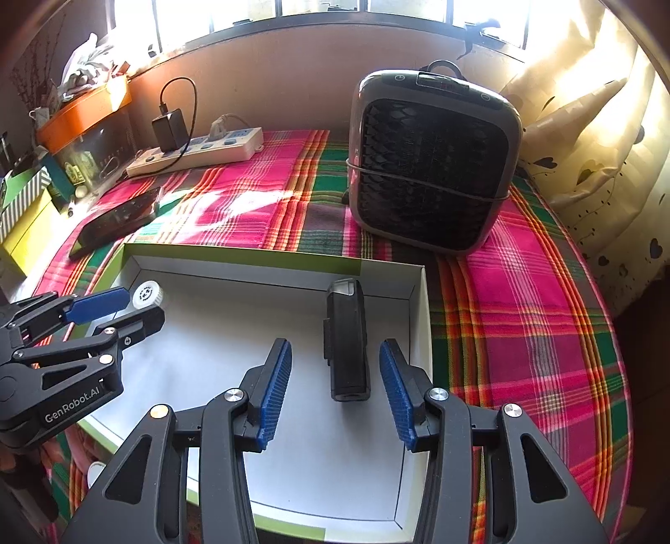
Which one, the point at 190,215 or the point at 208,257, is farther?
the point at 190,215

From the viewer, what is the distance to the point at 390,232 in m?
0.188

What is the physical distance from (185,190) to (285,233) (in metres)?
0.173

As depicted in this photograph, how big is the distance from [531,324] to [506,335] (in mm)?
30

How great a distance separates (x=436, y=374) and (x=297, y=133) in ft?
1.306

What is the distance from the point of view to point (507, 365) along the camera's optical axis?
139mm

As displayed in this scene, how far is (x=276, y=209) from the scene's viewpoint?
0.237 meters

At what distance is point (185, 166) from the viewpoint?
1.037ft

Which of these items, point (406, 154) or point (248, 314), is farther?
point (248, 314)

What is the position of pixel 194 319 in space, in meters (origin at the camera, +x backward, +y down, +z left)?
(-0.163, 0.027, 0.098)

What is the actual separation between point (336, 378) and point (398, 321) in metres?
0.061

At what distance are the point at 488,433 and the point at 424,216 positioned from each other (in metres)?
0.143

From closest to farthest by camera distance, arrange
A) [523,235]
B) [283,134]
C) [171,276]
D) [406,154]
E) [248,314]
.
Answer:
1. [406,154]
2. [248,314]
3. [171,276]
4. [523,235]
5. [283,134]

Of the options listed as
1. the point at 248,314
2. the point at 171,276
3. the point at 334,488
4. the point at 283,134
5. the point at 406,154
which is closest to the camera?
the point at 334,488

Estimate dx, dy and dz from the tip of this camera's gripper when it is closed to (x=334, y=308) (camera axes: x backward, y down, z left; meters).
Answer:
(-0.011, -0.021, 0.000)

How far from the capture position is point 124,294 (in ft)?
0.491

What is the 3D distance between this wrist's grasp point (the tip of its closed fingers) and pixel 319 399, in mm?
31

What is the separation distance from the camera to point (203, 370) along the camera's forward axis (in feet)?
0.463

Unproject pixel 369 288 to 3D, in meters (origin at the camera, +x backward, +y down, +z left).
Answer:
(-0.167, 0.005, -0.024)

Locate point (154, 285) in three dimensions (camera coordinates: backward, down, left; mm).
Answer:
(-159, 3, 132)

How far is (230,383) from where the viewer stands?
0.450 feet

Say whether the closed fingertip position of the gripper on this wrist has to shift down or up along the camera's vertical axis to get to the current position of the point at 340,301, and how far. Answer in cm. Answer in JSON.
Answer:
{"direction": "up", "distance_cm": 2.5}

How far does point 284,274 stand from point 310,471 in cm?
12.2

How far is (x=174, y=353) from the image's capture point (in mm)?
147

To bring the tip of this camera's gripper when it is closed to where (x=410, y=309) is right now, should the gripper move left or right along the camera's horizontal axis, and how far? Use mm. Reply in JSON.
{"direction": "right", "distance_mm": 49}

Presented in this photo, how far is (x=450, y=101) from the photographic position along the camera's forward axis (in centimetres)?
10.9

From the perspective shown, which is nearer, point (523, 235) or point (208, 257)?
point (208, 257)
